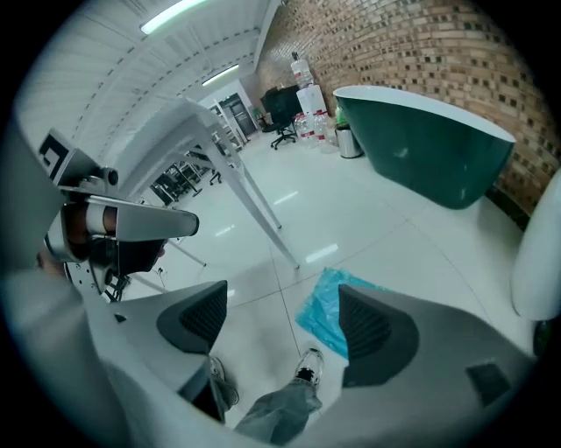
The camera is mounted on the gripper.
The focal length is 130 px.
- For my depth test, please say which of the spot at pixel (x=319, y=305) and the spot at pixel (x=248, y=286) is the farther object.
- the spot at pixel (x=248, y=286)
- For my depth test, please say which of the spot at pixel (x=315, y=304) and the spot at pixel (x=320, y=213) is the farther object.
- the spot at pixel (x=320, y=213)
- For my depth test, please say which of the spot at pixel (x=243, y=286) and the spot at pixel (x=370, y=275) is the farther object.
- the spot at pixel (x=243, y=286)
